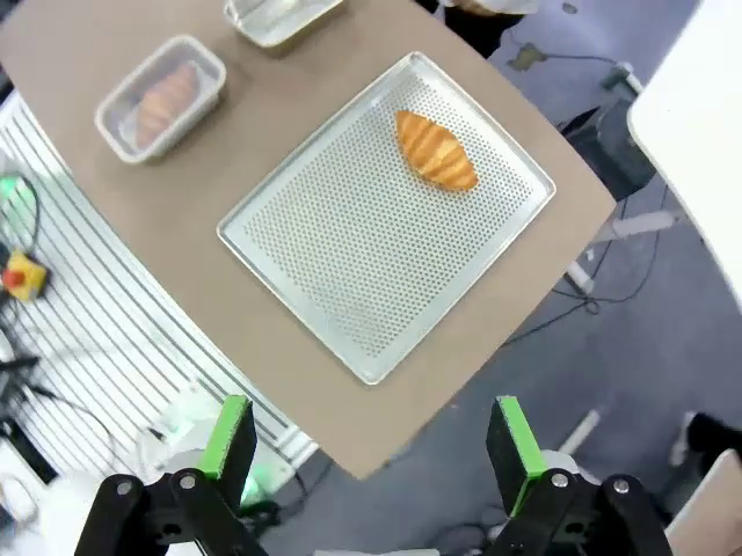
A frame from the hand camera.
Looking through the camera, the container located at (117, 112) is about fifty-one centimetres away.
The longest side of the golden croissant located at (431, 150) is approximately fifteen centimetres.
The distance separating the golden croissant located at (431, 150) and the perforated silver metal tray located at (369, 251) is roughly sixteen centimetres.
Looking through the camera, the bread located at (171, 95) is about fifty-two centimetres away.
